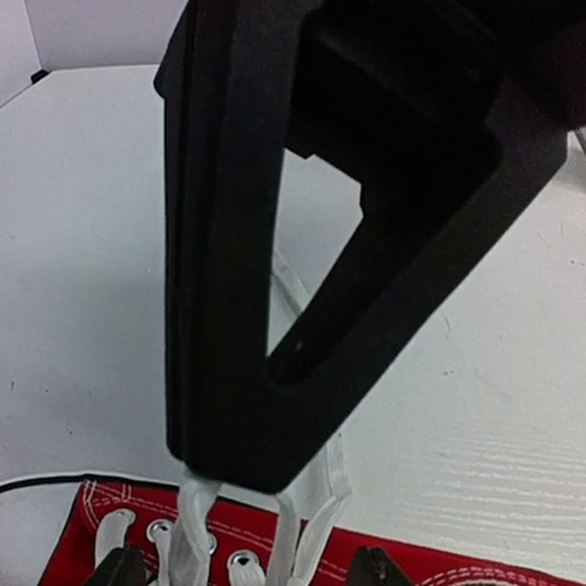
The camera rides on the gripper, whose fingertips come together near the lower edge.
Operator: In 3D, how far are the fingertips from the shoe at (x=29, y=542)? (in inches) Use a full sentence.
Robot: From the fingertips, the distance to the shoe at (x=29, y=542) comes to 4 in.
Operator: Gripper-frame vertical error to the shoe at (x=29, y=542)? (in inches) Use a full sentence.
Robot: The up/down move of the end effector in its own frame that lines it up with the shoe at (x=29, y=542) is 2 in down.
